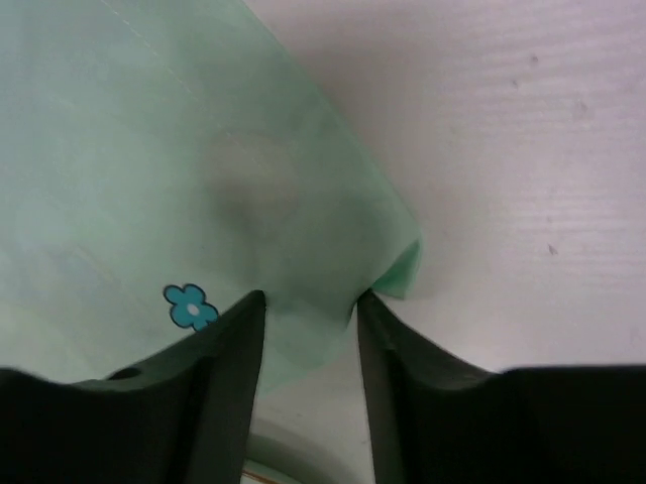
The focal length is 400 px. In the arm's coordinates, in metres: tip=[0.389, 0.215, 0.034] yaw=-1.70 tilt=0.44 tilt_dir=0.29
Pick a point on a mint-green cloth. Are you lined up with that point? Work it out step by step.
Mint-green cloth: at (183, 175)
Going straight down, the gripper lands at: (311, 295)
Offset right in the image ≈ -0.041 m
Offset up in the image ≈ 0.046 m
Image right, in the arm's axes = (cos(yaw), sin(yaw)) = (cos(-1.70), sin(-1.70)) = (-0.129, -0.992)
Image up, in the arm's axes = (-sin(yaw), cos(yaw)) = (0.992, -0.129)
Move = offset right × image right + offset up × image up = -0.041 × (-0.129, -0.992) + 0.046 × (0.992, -0.129) = (0.051, 0.035) m
Target = tip + move = (0.389, 0.215) + (0.051, 0.035) = (0.440, 0.250) m
Length of the move = √(0.051² + 0.035²) = 0.062 m
Lined up (within 0.02 m)? 0.062 ≥ 0.02, so no
